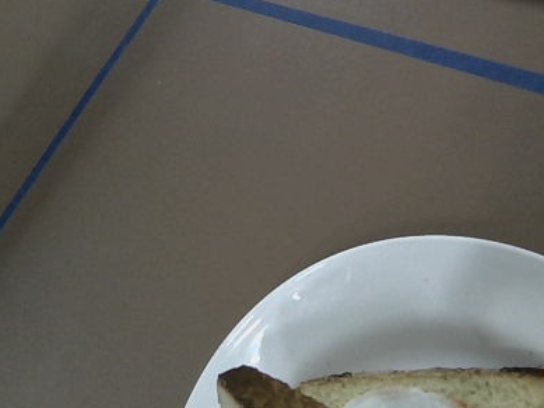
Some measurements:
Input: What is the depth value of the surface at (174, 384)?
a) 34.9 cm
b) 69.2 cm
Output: a) 34.9 cm
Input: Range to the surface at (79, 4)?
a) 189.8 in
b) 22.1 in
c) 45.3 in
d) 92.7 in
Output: b) 22.1 in
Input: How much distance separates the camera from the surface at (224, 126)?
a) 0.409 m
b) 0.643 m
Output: a) 0.409 m
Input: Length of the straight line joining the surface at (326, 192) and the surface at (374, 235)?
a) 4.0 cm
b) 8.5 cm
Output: a) 4.0 cm
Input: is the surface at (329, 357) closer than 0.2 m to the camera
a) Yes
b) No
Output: b) No
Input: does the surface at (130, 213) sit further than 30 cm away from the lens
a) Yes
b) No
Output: a) Yes
